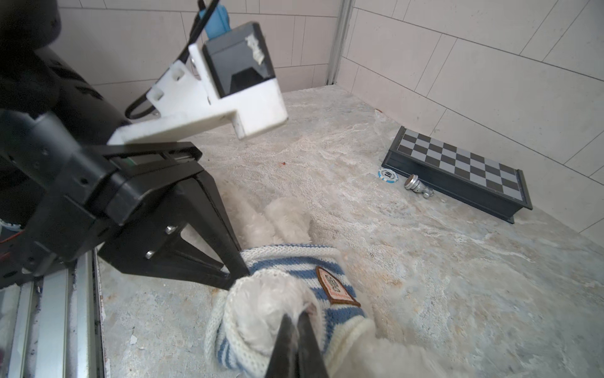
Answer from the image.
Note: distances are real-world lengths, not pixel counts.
Can you measure point (267, 98) to point (512, 102)?
Answer: The direct distance between point (267, 98) and point (512, 102) works out to 585 mm.
Depth reading at point (225, 91)?
Answer: Point (225, 91) appears at a camera distance of 107 mm.
Say the depth of point (267, 98).
Answer: Point (267, 98) appears at a camera distance of 109 mm.
Estimate the camera's range to point (246, 182).
Answer: The distance from the camera to point (246, 182) is 385 mm.
What's the camera's distance to point (369, 98)?
Answer: Point (369, 98) is at a depth of 697 mm.
How far apart, point to point, are point (74, 297) and point (225, 91)?
Answer: The direct distance between point (74, 297) and point (225, 91) works out to 292 mm.
